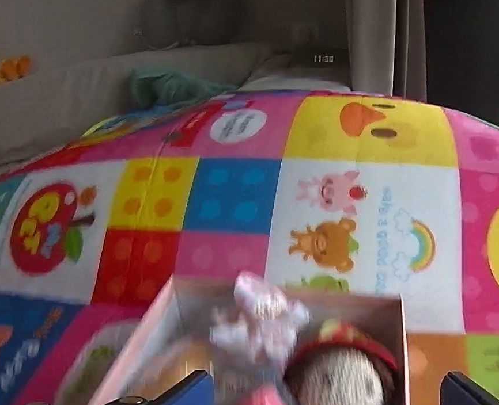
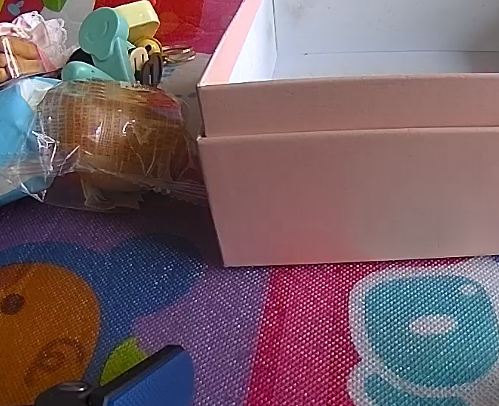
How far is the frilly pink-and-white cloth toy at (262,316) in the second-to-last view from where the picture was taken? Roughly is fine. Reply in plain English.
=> It's about 29 cm away.
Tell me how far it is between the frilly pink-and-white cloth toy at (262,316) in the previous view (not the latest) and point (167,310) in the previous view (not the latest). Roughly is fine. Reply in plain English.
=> Somewhere around 9 cm.
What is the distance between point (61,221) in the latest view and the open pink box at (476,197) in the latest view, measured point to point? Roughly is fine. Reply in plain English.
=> Close to 17 cm.
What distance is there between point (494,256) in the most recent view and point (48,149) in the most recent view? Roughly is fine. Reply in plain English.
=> The distance is about 17 cm.
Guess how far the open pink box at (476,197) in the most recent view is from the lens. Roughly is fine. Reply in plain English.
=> The depth is 16 cm.
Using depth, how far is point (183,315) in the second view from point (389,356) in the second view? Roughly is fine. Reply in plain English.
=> Straight line: 7 cm.
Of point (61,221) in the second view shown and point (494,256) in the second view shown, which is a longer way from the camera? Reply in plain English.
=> My answer is point (61,221) in the second view shown.
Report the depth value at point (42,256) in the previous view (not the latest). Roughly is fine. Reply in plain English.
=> 49 cm.
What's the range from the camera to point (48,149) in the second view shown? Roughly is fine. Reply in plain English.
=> Around 21 cm.
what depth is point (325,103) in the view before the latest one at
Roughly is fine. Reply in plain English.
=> Depth: 57 cm.
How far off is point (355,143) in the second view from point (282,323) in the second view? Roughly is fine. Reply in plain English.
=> About 6 cm.
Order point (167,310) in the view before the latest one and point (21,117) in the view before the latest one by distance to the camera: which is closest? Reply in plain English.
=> Point (167,310) in the view before the latest one is nearer.
